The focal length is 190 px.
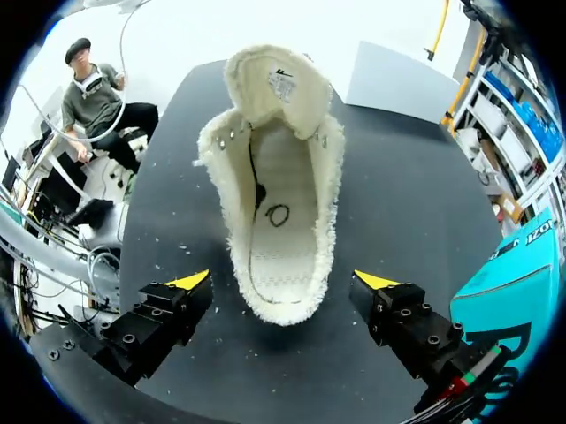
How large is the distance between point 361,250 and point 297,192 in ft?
0.30

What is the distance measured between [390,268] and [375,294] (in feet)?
0.39

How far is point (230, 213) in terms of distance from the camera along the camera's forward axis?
4.84 inches

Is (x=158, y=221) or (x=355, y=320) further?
(x=158, y=221)

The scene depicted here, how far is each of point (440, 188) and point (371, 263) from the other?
0.19 meters

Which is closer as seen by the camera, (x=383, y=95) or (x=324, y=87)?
(x=324, y=87)

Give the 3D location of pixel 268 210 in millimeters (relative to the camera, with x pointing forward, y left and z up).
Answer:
(184, 16, -1)

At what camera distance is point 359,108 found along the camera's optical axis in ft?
1.00

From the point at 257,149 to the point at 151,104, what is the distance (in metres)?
1.19

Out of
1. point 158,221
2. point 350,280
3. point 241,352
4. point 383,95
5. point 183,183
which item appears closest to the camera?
point 241,352

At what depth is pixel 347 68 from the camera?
10.22 inches

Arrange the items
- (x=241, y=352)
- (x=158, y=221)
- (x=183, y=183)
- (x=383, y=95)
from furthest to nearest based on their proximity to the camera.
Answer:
(x=383, y=95)
(x=183, y=183)
(x=158, y=221)
(x=241, y=352)

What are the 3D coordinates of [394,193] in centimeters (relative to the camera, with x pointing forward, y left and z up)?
(21.3, -14.4, 2.0)

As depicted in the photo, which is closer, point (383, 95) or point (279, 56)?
point (279, 56)

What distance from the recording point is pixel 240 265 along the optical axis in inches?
4.74

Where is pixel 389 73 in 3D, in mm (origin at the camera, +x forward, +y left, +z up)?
(236, -194, 251)

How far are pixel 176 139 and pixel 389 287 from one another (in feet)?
1.06

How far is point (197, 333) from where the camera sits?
0.434ft

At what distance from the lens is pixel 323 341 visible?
0.14m

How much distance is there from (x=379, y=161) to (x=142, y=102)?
1.90 metres

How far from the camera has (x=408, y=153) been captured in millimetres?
253

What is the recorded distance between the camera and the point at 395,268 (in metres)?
0.17

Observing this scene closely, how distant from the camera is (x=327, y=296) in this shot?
0.16 meters
